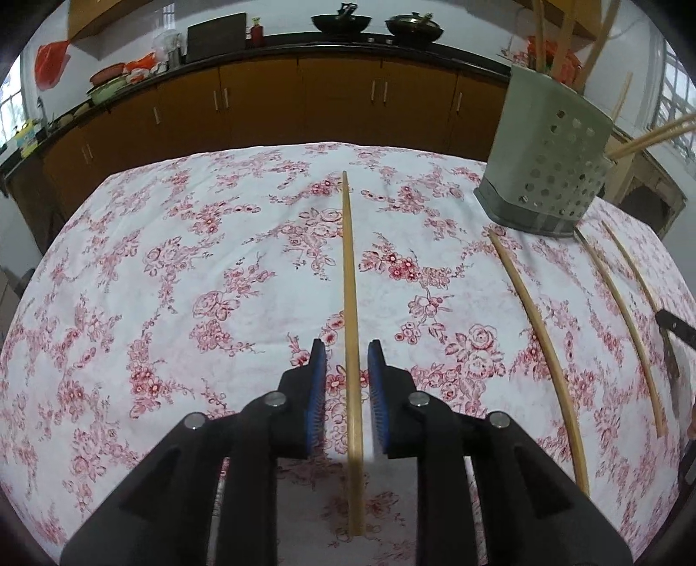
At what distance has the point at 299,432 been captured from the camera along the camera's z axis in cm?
6.7

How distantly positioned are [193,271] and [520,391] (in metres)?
0.216

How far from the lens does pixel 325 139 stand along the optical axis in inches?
47.79

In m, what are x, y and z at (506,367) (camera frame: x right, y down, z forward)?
(0.091, 0.048, 0.128)

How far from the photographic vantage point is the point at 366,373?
12.6cm

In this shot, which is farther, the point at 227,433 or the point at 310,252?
the point at 310,252

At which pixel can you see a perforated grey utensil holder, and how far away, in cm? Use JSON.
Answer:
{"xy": [546, 157], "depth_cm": 15.3}

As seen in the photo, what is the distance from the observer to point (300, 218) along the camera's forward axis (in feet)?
0.646

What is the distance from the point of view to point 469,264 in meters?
0.177

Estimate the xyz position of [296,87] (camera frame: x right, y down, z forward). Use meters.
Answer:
(-0.233, -0.912, 0.977)

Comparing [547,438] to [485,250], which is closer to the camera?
[547,438]

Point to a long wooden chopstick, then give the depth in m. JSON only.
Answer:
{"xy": [350, 287], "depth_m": 0.159}

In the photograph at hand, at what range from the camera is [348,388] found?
0.393ft

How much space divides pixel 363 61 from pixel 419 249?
120.9cm

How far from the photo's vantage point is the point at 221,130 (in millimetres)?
1098

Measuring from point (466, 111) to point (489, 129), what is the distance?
18.0 centimetres

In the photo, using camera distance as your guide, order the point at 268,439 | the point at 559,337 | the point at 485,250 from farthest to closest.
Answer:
the point at 485,250
the point at 559,337
the point at 268,439

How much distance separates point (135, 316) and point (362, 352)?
0.478ft

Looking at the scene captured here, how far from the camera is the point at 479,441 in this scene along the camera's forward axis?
0.215ft
